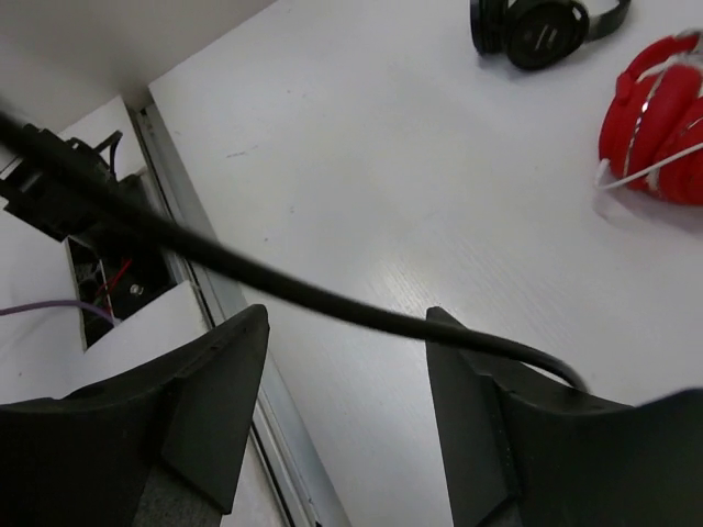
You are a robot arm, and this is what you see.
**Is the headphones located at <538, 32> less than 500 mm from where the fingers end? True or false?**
True

